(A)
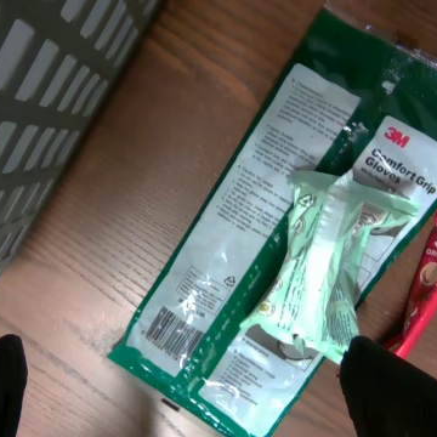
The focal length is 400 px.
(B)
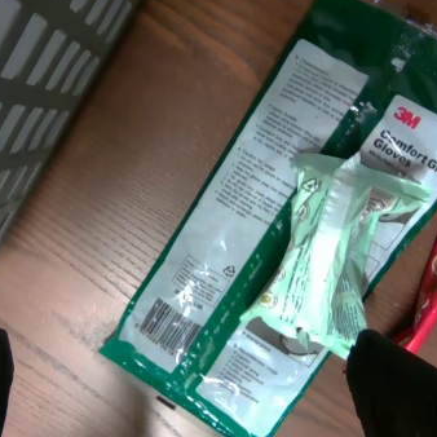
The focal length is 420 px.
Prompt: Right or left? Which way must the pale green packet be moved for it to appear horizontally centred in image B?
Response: left

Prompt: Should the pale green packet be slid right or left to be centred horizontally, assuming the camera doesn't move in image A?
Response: left

